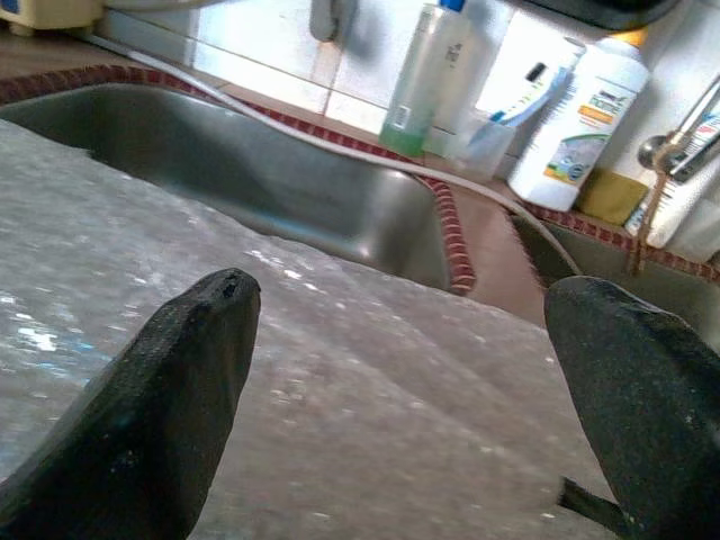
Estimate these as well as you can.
Checking the spot at (x=421, y=18) against the spot at (x=513, y=268), the farther from the camera turns out to be the spot at (x=421, y=18).
The spot at (x=444, y=276) lies at a distance from the spot at (x=498, y=233) of about 118 mm.
The distance between the lens and the spot at (x=498, y=233) is 456 mm.
The camera is separated from the spot at (x=444, y=276) by 370 mm.
Taking depth into account, the spot at (x=225, y=54) and the spot at (x=290, y=187) are 201 mm apart.
